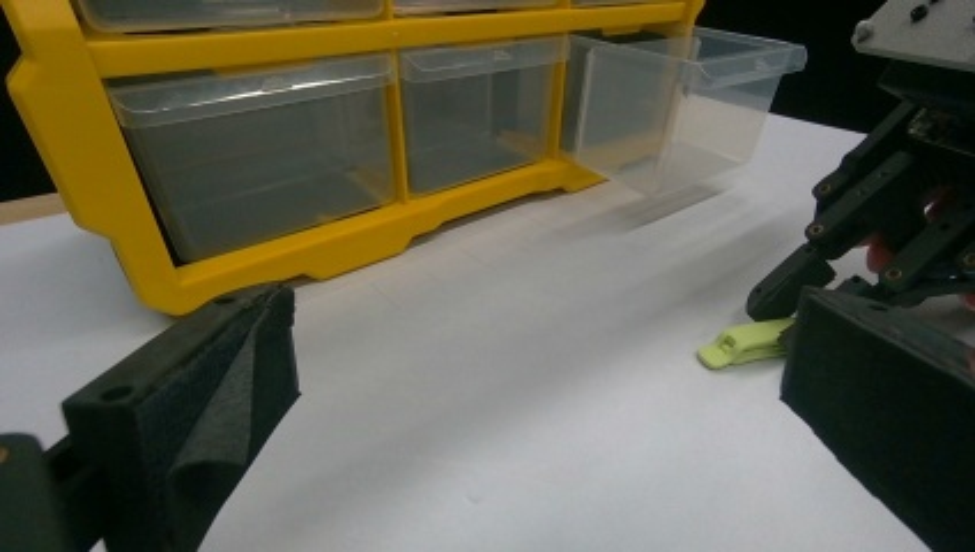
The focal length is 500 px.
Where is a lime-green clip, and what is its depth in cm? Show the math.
Location: (746, 343)
Edges: (697, 353), (778, 336)
Size in pixels = √((778 - 697)² + (353 - 336)²) = 83 px
Actual size ≈ 3.5 cm
Distance = focal length × actual size / size in pixels = 500 × 3.5 / 83 = 21.1 cm
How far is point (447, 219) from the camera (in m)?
0.304
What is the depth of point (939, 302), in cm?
26.1
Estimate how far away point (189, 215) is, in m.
0.218
